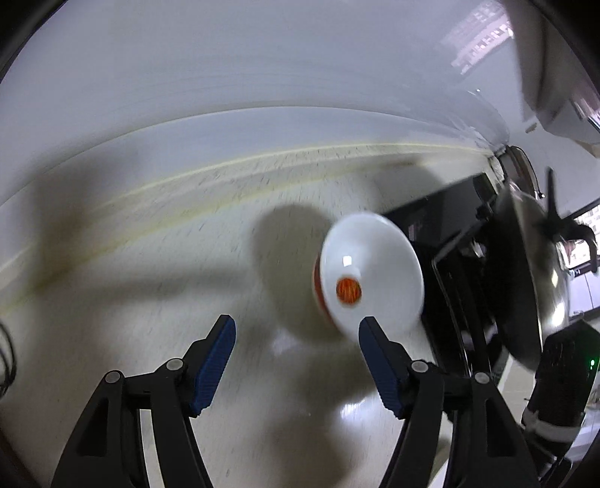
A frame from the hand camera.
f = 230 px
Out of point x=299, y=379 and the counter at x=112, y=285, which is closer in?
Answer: The counter at x=112, y=285
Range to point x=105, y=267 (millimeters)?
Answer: 140 millimeters
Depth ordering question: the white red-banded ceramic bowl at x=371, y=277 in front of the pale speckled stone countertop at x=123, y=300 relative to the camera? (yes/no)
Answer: No
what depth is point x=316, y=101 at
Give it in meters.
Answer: 0.145 meters
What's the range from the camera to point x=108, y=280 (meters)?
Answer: 0.138 meters
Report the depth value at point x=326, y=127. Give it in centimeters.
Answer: 18.1 centimeters
